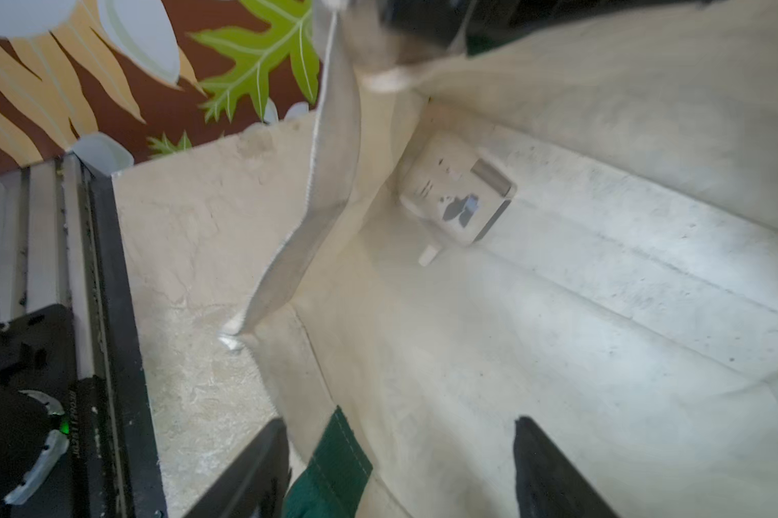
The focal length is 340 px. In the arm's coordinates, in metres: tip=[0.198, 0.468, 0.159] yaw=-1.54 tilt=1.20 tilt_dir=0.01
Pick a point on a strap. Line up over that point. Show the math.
Strap: at (331, 468)
Spot straight below the gripper: (392, 502)
Error right in the picture: about -0.028 m
Error up in the picture: about 0.007 m
Picture right, in the arm's axes = (cos(yaw), sin(yaw)) = (cos(-1.54), sin(-1.54)) = (0.031, -1.000)
Picture up, in the arm's axes = (-sin(yaw), cos(yaw)) = (1.000, 0.031)
Move = error right * picture right + error up * picture up = -0.028 * (0.031, -1.000) + 0.007 * (1.000, 0.031) = (0.006, 0.028) m
Goal = tip + move = (0.198, 0.468) + (0.006, 0.028) = (0.204, 0.496) m
Distance to move = sqrt(0.006^2 + 0.028^2) = 0.029 m
Lined up before moving (within 0.02 m)? 0.029 >= 0.02, so no
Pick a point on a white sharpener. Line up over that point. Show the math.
White sharpener: at (455, 192)
Spot straight below the gripper: (392, 502)
Error right in the picture: about 0.048 m
Error up in the picture: about 0.189 m
Picture right, in the arm's axes = (cos(yaw), sin(yaw)) = (cos(-1.54), sin(-1.54)) = (0.031, -1.000)
Picture up, in the arm's axes = (-sin(yaw), cos(yaw)) = (1.000, 0.031)
Move = error right * picture right + error up * picture up = 0.048 * (0.031, -1.000) + 0.189 * (1.000, 0.031) = (0.190, -0.042) m
Goal = tip + move = (0.198, 0.468) + (0.190, -0.042) = (0.388, 0.426) m
Distance to move = sqrt(0.190^2 + (-0.042)^2) = 0.195 m
Lined up before moving (within 0.02 m)? 0.195 >= 0.02, so no
